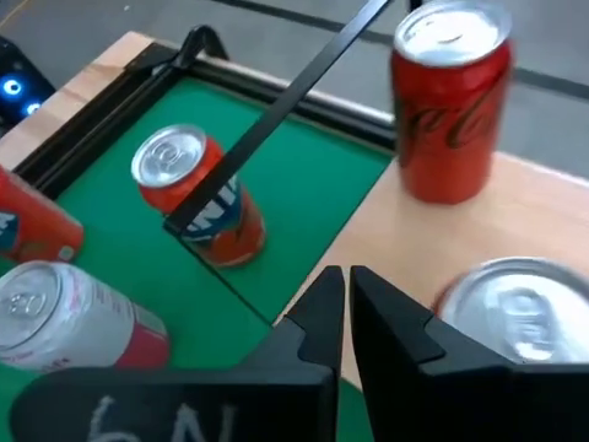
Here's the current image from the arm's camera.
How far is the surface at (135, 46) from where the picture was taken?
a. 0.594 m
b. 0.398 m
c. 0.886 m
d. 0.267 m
a. 0.594 m
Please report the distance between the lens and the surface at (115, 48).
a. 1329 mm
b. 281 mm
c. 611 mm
c. 611 mm
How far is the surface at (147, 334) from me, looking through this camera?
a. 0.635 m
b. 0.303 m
b. 0.303 m
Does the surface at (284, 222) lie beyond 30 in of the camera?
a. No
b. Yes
a. No
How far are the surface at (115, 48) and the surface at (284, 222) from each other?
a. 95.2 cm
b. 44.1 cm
b. 44.1 cm
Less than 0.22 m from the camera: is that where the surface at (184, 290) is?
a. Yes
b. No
b. No
